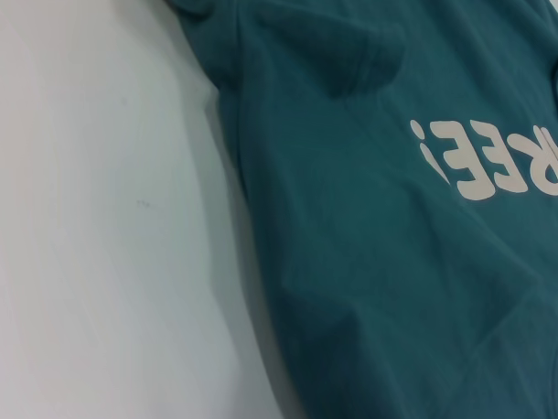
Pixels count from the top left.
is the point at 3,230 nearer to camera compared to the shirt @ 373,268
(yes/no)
Yes
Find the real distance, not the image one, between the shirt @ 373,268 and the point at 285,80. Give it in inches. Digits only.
4.0
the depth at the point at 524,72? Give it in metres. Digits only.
0.441
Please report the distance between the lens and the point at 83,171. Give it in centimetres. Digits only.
20.6
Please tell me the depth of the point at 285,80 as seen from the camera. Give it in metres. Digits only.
0.275
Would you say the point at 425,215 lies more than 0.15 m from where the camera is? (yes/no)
Yes
